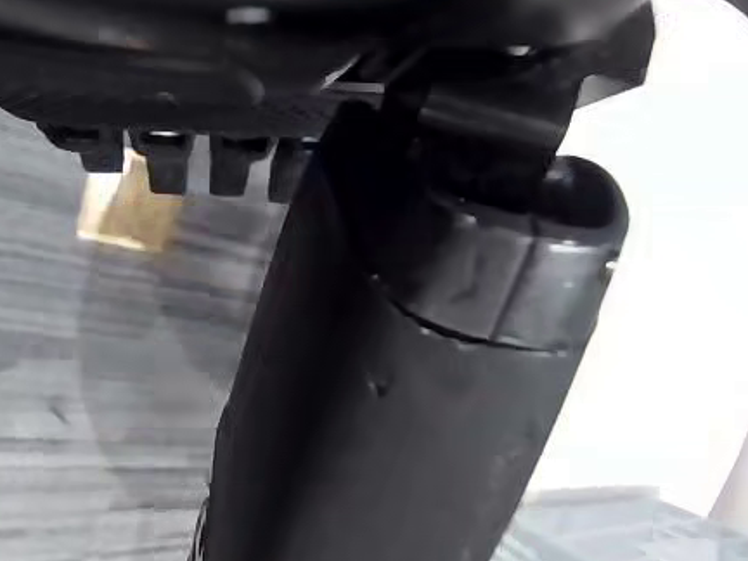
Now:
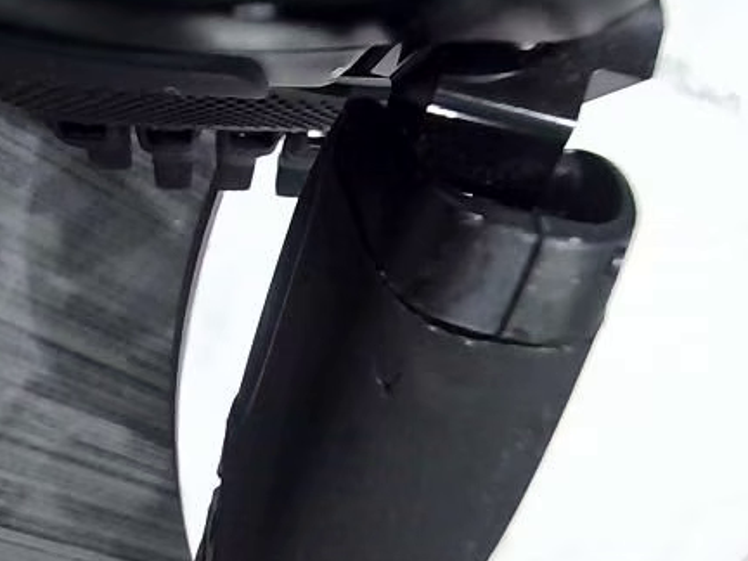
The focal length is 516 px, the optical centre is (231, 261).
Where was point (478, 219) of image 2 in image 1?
on the gripper
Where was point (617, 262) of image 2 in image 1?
on the gripper
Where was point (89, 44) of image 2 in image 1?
on the gripper
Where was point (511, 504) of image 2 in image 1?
on the gripper
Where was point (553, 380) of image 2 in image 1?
on the gripper
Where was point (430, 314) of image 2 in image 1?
on the gripper
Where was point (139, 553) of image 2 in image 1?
out of view
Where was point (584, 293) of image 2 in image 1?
on the gripper
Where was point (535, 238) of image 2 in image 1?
on the gripper
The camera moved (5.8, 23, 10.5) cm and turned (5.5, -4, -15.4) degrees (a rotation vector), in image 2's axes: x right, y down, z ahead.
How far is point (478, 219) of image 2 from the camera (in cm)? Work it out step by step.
Same point in image 1: it moves with the camera, so can't triangulate
Depth ≈ 4.6 cm
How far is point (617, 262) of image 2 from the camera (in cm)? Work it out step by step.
Same point in image 1: it moves with the camera, so can't triangulate
Depth ≈ 4.8 cm
